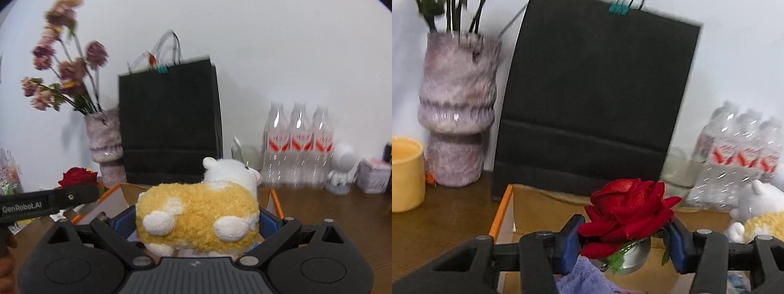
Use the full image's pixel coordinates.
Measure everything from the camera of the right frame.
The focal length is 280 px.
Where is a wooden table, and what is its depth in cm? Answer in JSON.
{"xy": [421, 238], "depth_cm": 26.5}
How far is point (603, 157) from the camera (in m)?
0.416
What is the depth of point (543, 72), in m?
0.366
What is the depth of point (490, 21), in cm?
41.7
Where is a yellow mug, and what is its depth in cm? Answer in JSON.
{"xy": [393, 174], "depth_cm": 26.8}
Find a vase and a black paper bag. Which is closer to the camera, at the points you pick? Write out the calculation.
Vase: pixel (457, 111), depth ≈ 34.6 cm
Black paper bag: pixel (597, 96), depth ≈ 38.9 cm
Comparison: 34.6 < 38.9
Closer: vase
